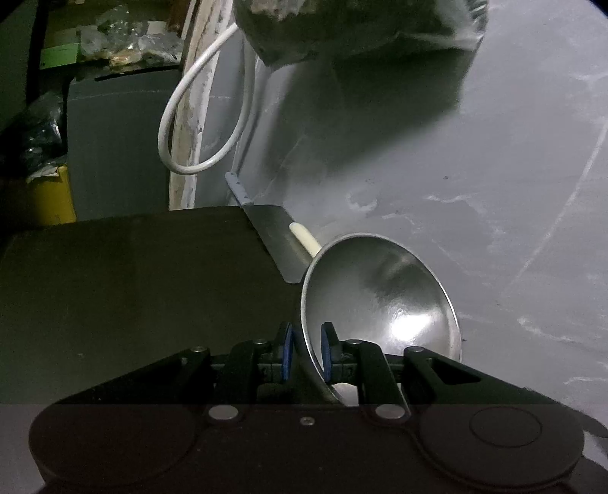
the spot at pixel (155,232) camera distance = 14.3 inches
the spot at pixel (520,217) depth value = 7.7 inches
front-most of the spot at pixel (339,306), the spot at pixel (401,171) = the spot at pixel (339,306)
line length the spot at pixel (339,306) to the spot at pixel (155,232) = 12.0 inches
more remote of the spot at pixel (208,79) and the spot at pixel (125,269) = the spot at pixel (208,79)
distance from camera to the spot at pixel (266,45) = 9.8 inches
